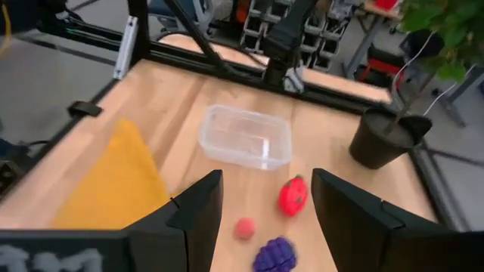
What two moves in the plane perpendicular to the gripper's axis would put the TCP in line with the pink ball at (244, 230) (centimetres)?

Left: 0.8 centimetres, down: 20.6 centimetres

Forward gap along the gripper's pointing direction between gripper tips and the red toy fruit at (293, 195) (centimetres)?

Approximately 24.6 centimetres

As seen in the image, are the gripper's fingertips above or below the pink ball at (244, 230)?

Above

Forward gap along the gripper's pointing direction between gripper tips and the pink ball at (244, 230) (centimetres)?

Approximately 20.1 centimetres

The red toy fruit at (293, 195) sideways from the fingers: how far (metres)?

Right: 0.071 metres

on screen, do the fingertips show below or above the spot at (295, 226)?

Above

